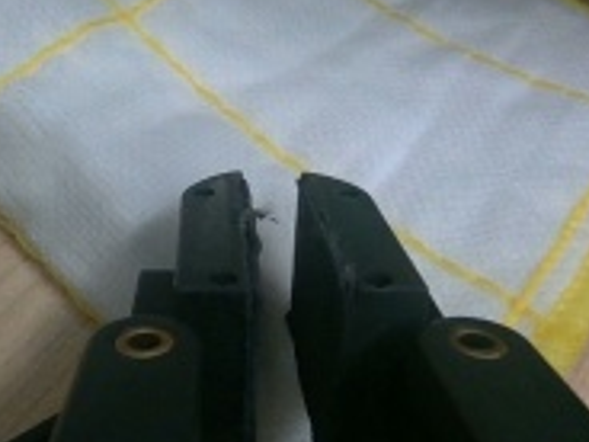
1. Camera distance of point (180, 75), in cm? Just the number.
13.0
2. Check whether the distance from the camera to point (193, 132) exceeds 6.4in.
No
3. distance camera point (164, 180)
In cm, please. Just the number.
11.5
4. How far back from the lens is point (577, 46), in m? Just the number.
0.158
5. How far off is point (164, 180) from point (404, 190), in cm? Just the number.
4.4
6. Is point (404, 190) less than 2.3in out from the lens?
No
